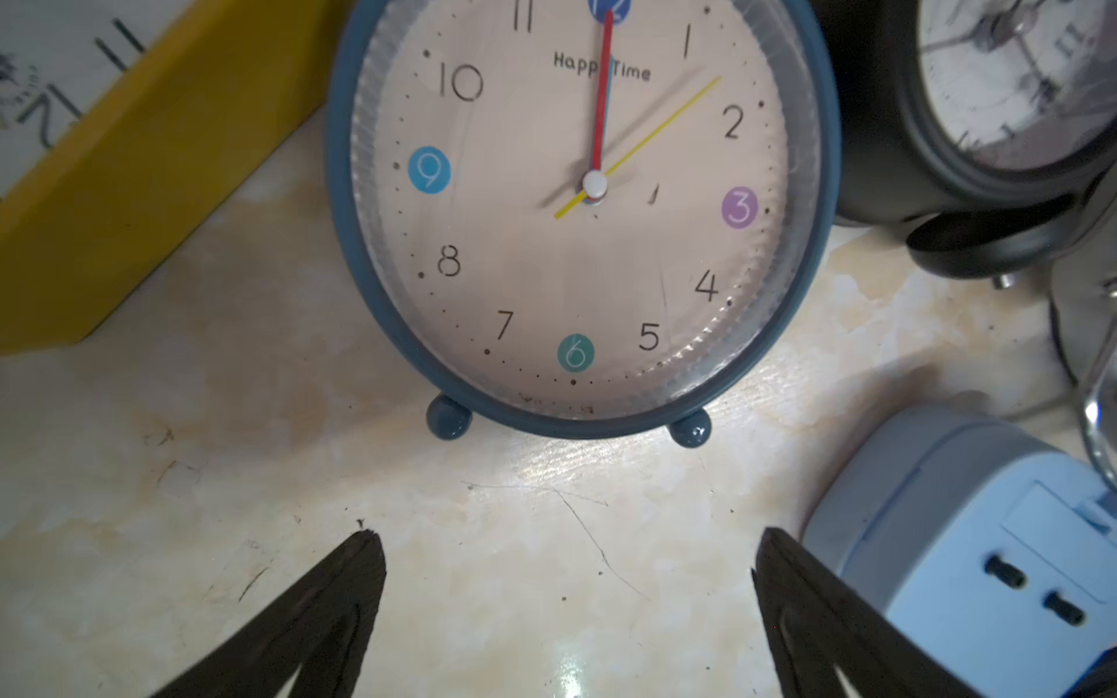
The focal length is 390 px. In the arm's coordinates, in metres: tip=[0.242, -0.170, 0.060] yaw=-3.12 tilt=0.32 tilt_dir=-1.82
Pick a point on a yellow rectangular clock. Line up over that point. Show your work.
Yellow rectangular clock: at (153, 95)
Where the gripper would land: (551, 457)
Offset right in the picture ≈ -0.083 m
Offset up in the picture ≈ 0.098 m
Picture right, in the arm's axes = (cos(yaw), sin(yaw)) = (cos(-3.12), sin(-3.12)) = (-1.000, -0.022)
Picture up, in the arm's axes = (-sin(yaw), cos(yaw)) = (0.022, -1.000)
Move = offset right × picture right + offset up × picture up = -0.083 × (-1.000, -0.022) + 0.098 × (0.022, -1.000) = (0.085, -0.096) m
New position = tip + move = (0.242, -0.170) + (0.085, -0.096) = (0.327, -0.266) m
Distance to move = √(0.085² + (-0.096)²) = 0.128 m
Already lined up (within 0.02 m)? 0.128 ≥ 0.02, so no
